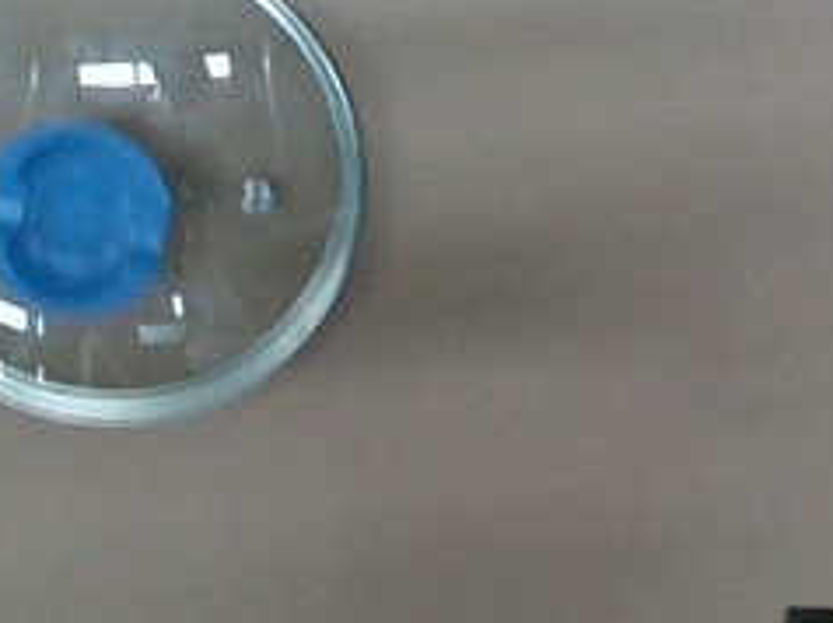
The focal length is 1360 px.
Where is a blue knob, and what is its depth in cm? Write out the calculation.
Location: (71, 232)
Edges: (59, 308), (92, 123)
Apparent size = √((92 - 59)² + (308 - 123)²) = 188 px
Actual size ≈ 6.0 cm
Depth = focal length · actual size / apparent size = 1360 · 6.0 / 188 = 43.4 cm
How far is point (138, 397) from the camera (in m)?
0.48
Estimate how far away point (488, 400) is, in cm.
48.5
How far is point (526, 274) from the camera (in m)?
0.47
